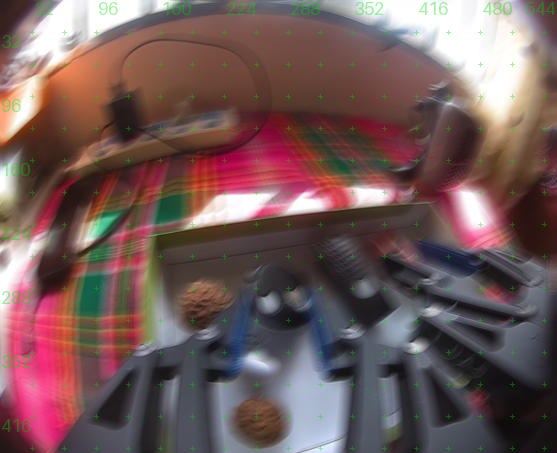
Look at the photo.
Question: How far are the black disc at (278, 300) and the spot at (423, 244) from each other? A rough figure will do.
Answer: Around 5 inches.

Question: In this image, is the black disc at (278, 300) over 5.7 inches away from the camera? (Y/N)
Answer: N.

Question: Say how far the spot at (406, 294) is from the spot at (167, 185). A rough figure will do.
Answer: My estimate is 10 inches.

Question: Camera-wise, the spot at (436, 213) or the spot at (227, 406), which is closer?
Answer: The spot at (227, 406) is in front.

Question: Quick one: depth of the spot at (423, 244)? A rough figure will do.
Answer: 6 inches, roughly.

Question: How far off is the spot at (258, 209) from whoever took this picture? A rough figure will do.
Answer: Somewhere near 7 inches.

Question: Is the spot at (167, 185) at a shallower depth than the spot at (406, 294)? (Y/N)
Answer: N.

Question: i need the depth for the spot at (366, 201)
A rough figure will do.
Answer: Depth: 8 inches.

